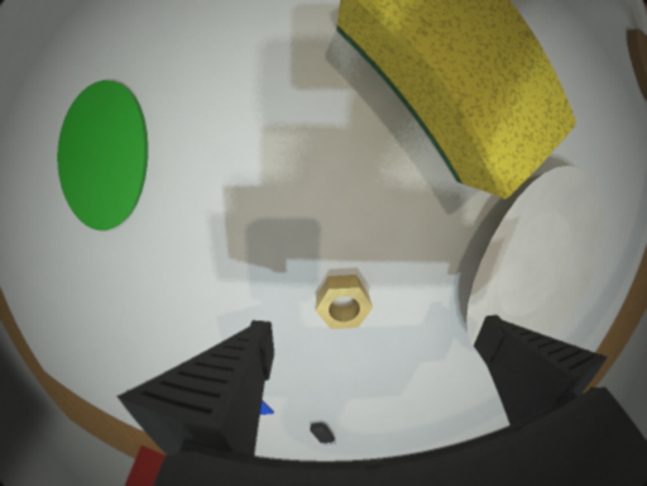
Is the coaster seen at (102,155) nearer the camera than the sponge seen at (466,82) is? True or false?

False.

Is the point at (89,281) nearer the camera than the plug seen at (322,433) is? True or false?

True.

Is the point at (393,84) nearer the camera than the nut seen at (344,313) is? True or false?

True.

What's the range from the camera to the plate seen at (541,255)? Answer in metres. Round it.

0.12 metres.

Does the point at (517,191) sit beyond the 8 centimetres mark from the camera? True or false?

True.

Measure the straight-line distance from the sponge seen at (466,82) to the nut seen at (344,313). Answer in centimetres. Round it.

12 centimetres.

